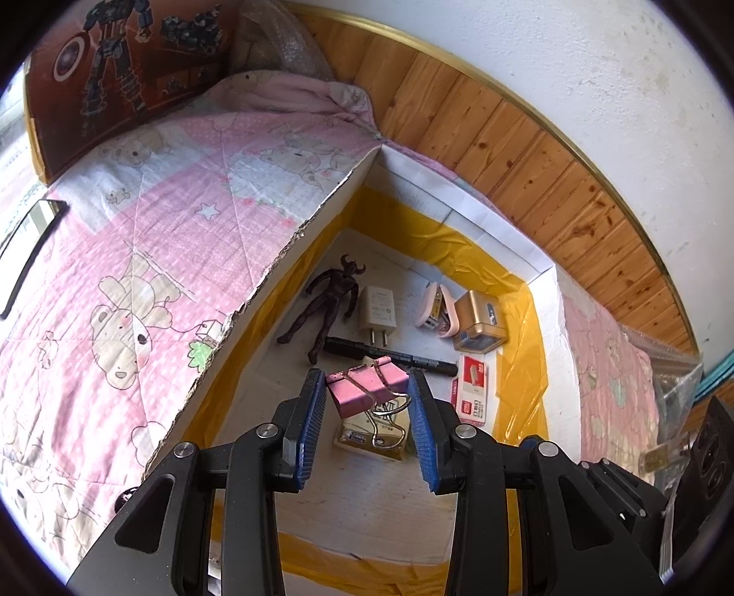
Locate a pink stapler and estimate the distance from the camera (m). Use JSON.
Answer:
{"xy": [437, 309], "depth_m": 0.290}

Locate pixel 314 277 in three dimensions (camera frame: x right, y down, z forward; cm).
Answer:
(-4.8, -2.7, 27.5)

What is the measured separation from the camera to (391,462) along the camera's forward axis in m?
0.210

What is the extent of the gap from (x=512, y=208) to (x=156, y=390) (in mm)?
657

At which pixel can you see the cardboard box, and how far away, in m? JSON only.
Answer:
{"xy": [293, 242], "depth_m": 0.131}

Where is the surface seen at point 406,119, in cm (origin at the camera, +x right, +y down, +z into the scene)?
(8.7, -37.1, 47.8)

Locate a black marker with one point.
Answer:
[425, 364]

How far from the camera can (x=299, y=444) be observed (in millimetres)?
75

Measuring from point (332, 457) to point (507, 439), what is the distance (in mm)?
150

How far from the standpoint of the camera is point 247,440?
2.86 inches

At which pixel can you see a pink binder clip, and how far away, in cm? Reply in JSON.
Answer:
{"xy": [364, 390], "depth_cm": 12.2}

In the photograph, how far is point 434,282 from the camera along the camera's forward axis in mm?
307

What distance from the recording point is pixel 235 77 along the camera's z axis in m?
0.367

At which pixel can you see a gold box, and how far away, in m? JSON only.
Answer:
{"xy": [480, 321], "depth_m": 0.267}

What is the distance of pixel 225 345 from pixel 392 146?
0.549 meters

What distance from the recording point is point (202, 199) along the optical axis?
0.276 metres

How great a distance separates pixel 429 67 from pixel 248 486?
1.974ft

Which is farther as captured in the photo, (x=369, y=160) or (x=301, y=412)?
(x=369, y=160)

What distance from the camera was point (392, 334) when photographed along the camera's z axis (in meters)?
0.277

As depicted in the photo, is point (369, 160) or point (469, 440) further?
point (369, 160)

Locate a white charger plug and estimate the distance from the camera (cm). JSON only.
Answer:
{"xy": [378, 314], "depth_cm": 25.7}

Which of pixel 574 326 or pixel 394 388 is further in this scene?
pixel 574 326

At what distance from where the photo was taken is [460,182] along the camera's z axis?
1.710 ft
